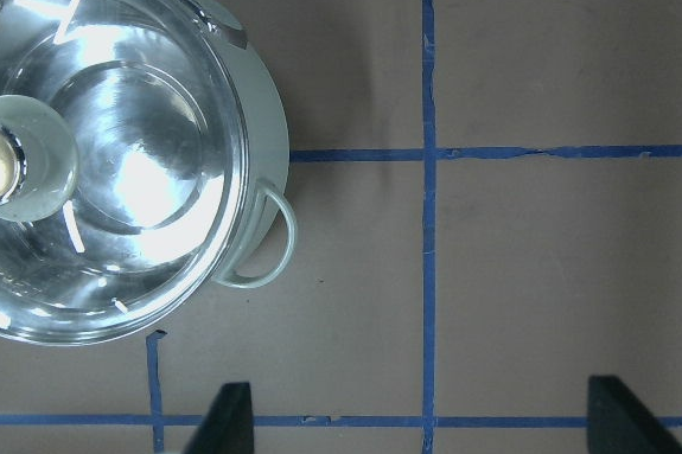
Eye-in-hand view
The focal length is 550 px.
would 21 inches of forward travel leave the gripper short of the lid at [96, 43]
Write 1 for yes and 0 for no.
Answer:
0
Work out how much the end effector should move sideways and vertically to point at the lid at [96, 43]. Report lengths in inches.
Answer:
Left 8.3 inches and up 5.6 inches.
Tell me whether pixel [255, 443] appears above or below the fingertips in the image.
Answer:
Below.
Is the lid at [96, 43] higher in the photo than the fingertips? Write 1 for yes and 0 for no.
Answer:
1.
